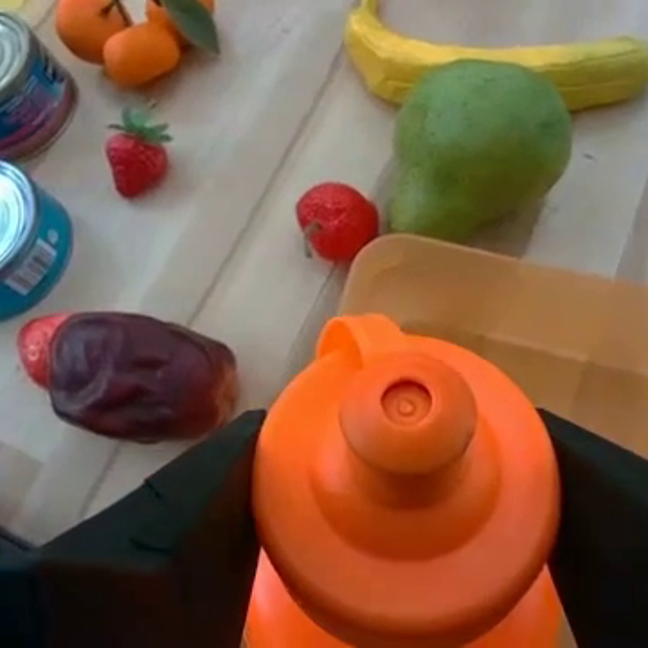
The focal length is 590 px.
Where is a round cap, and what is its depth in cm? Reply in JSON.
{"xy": [407, 470], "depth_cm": 7.2}
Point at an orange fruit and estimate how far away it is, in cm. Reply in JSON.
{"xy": [83, 33], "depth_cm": 34.2}
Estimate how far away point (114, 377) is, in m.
0.237
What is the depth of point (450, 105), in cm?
24.8
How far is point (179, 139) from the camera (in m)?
0.342
